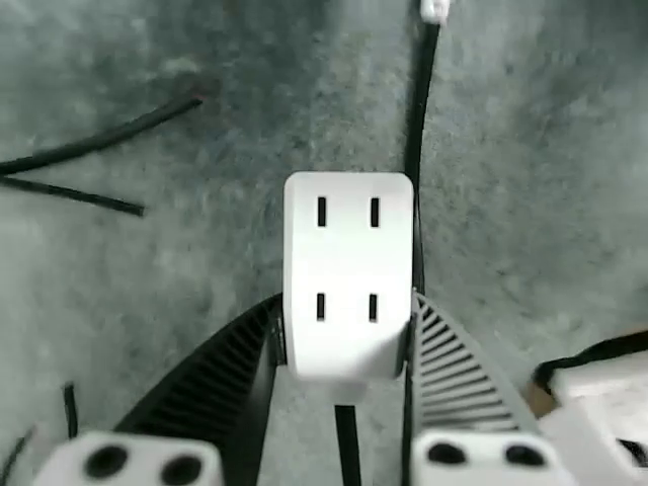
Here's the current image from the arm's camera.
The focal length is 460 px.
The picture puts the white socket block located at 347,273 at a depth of one hundred seventeen millimetres.
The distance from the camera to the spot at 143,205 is one hundred ninety-eight millimetres.
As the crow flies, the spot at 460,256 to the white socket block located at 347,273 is ninety-eight millimetres.
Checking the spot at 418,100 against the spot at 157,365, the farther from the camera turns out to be the spot at 157,365.
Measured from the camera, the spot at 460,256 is one hundred ninety-nine millimetres away.
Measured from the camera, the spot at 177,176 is one hundred ninety-two millimetres away.
